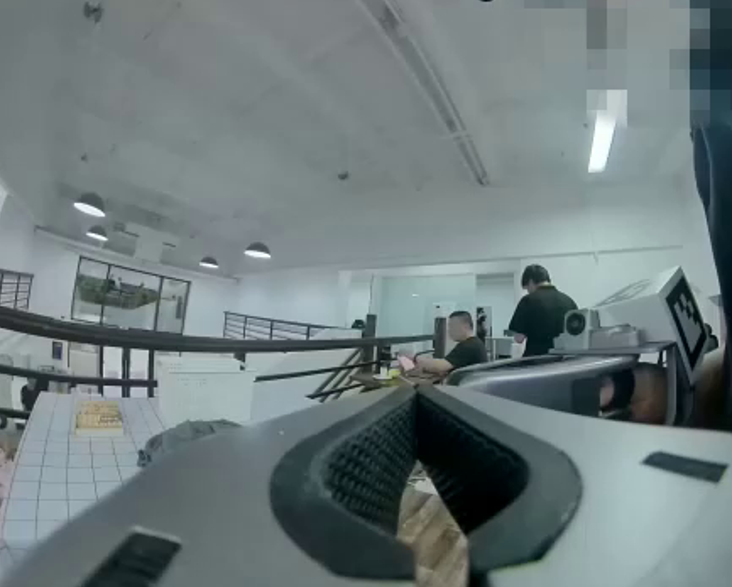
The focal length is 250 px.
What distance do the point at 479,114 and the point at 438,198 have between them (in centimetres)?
171.8

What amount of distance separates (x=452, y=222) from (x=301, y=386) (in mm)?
3335

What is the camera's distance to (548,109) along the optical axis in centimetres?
187.7

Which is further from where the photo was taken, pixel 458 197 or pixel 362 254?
pixel 362 254

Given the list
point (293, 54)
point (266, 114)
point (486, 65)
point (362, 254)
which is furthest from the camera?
point (362, 254)

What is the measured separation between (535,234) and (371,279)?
4.220m

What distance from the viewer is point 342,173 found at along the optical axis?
9.879ft

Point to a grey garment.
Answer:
(186,438)

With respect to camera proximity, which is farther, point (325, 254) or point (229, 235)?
point (229, 235)

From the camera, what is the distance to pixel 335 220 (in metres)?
5.134

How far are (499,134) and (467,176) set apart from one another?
106.9cm

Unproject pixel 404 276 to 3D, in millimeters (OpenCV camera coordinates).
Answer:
(951, -407, 6227)

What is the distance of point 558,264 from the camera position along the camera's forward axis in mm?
2795

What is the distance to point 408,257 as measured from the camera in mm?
4118

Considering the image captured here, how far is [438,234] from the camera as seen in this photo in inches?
150.83

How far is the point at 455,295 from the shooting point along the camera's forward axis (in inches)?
215.54

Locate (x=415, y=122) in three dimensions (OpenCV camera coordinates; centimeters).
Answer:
(55.9, -213.3, 271.5)

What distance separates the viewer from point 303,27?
162.3 centimetres
